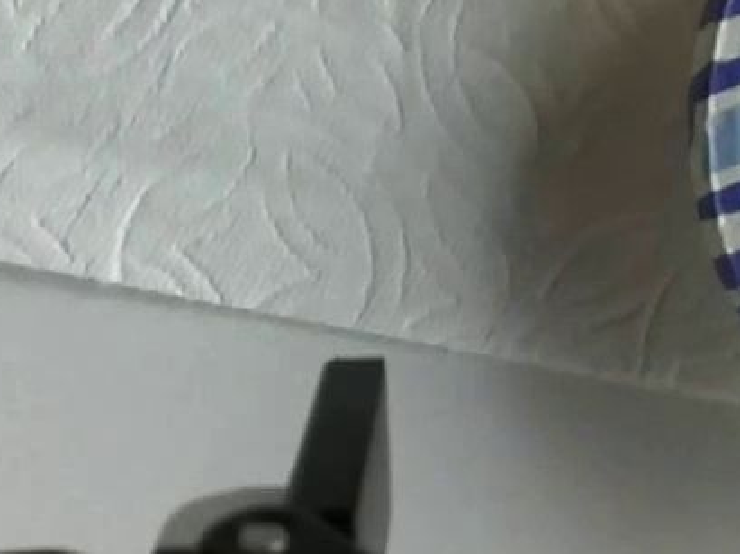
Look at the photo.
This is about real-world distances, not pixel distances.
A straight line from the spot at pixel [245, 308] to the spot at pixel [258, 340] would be 7 mm long.
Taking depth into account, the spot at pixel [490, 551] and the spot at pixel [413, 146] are 78 mm apart.
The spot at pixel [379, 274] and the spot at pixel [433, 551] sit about 53 mm from each other.
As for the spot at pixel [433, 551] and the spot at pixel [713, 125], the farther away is the spot at pixel [433, 551].
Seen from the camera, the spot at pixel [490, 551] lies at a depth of 248 mm.
